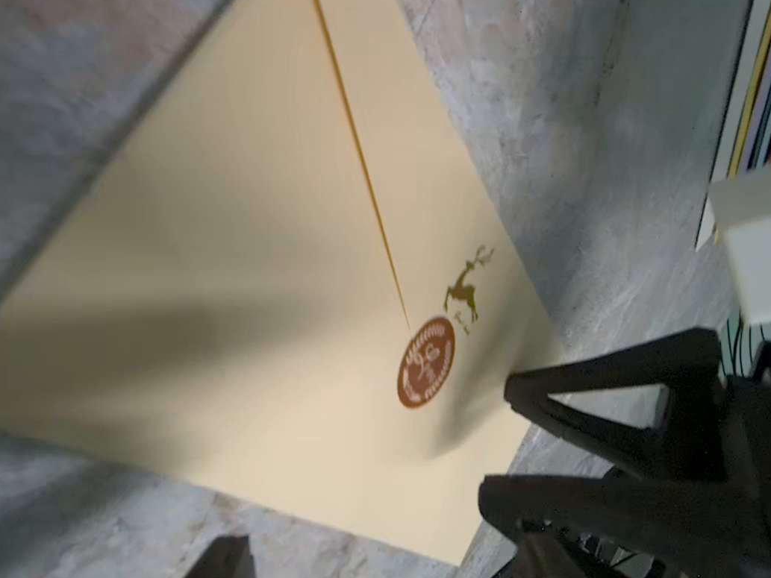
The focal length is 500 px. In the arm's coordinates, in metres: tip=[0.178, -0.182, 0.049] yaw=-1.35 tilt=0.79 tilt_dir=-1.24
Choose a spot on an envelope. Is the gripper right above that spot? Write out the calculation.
Envelope: pixel (270, 321)
Where the gripper would land: (257, 439)
Gap right in the picture ~ 0.005 m
Gap up in the picture ~ 0.029 m
Picture right, in the arm's axes = (cos(yaw), sin(yaw)) = (cos(-1.35), sin(-1.35)) = (0.219, -0.976)
Picture up, in the arm's axes = (-sin(yaw), cos(yaw)) = (0.976, 0.219)
Move = gap right * picture right + gap up * picture up = 0.005 * (0.219, -0.976) + 0.029 * (0.976, 0.219) = (0.029, 0.001) m
Goal = tip + move = (0.178, -0.182) + (0.029, 0.001) = (0.207, -0.181) m
Distance to move = sqrt(0.029**2 + 0.001**2) = 0.029 m
Lined up (within 0.02 m)? 0.029 >= 0.02, so no
